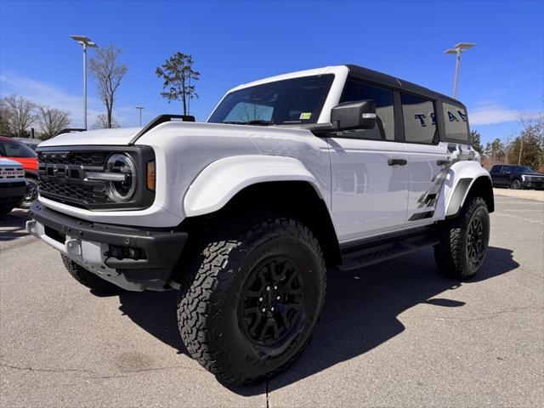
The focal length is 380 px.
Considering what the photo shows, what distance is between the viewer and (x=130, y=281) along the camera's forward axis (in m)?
1.99

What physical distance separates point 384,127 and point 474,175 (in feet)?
5.05

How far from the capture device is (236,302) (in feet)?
6.75

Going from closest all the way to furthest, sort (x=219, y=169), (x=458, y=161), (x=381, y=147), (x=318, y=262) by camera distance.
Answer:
(x=219, y=169), (x=318, y=262), (x=381, y=147), (x=458, y=161)

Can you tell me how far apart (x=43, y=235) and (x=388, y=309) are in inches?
110

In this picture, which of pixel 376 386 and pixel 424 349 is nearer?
pixel 376 386

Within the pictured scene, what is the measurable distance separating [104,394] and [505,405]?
219cm

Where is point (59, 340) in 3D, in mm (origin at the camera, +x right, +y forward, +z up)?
(-1469, 2635, -945)

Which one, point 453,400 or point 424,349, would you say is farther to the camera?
point 424,349

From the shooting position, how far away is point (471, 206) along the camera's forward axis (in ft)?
13.7

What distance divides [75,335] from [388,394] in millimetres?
2145

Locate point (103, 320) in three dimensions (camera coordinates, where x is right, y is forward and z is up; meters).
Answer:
(-1.31, 2.96, -0.91)

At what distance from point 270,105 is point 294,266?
4.94ft

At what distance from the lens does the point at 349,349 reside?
8.69 feet

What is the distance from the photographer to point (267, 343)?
228 cm

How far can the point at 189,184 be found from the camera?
1.97 meters

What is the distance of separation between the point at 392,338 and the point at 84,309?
2469 millimetres

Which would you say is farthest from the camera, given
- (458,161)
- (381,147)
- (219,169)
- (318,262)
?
(458,161)

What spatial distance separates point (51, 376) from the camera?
2.21 m

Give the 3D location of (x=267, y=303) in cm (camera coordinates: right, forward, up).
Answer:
(-3, 229, -60)

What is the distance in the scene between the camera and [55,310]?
3117 millimetres

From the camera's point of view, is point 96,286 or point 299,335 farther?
point 96,286

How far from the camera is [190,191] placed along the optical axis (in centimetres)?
195
